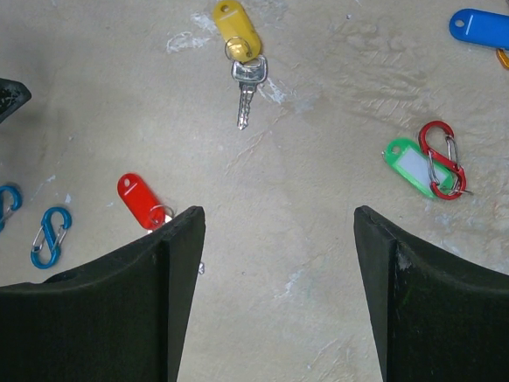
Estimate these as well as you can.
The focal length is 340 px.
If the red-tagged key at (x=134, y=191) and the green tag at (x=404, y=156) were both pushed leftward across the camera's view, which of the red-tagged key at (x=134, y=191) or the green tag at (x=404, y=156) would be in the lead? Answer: The red-tagged key
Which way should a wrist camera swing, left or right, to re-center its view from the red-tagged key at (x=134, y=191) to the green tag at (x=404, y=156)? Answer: Right
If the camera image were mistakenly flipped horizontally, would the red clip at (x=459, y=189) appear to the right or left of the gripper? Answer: Left
